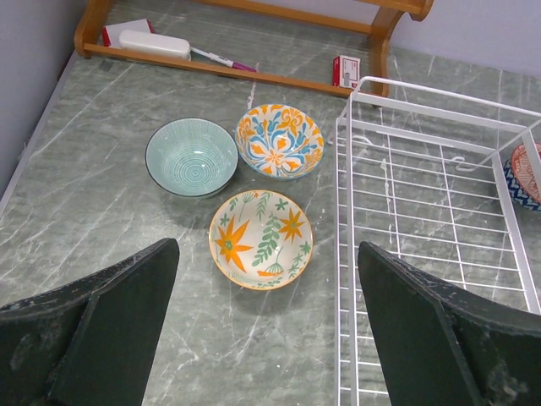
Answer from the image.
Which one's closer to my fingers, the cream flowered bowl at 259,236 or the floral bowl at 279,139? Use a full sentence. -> The hand is nearer to either the cream flowered bowl at 259,236 or the floral bowl at 279,139, and that one is the cream flowered bowl.
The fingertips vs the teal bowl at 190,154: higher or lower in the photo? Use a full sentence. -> The fingertips are lower in the photo.
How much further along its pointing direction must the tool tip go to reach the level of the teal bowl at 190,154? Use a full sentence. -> The teal bowl at 190,154 lies ahead of the gripper tips, along the gripper axis, by 0.248 m.
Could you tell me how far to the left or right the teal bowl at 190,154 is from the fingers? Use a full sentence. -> The TCP must translate sideways to align with the teal bowl at 190,154, by 0.108 m left.
